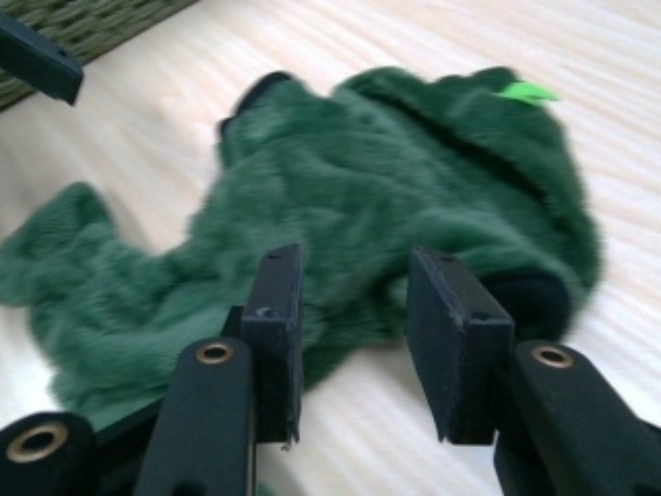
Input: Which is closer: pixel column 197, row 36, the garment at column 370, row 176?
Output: garment at column 370, row 176
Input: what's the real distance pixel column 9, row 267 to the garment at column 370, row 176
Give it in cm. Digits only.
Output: 15.8
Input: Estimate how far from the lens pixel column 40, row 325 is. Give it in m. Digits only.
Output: 0.181
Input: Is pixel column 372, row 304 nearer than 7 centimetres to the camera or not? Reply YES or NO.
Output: NO
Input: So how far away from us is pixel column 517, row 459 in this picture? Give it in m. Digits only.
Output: 0.066
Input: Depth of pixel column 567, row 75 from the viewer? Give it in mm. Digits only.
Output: 255
